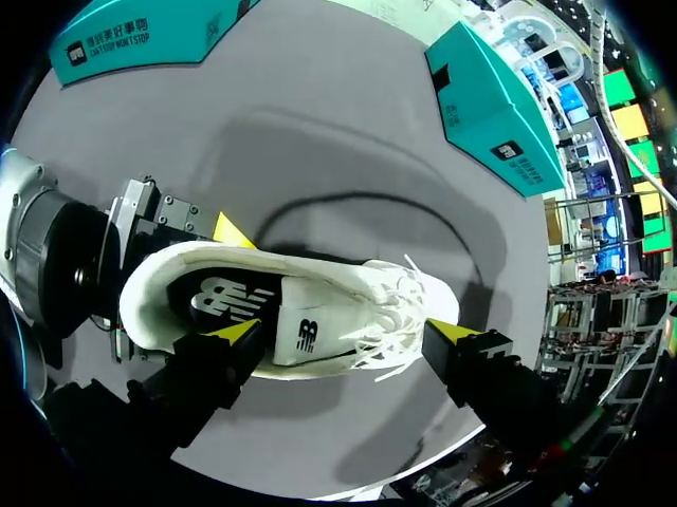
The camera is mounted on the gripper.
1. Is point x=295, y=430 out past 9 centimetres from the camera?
Yes
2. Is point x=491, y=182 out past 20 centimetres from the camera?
Yes
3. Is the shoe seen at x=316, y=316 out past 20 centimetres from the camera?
No
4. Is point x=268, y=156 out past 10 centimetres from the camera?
Yes
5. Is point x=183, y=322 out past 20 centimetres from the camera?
No
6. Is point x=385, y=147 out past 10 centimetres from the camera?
Yes
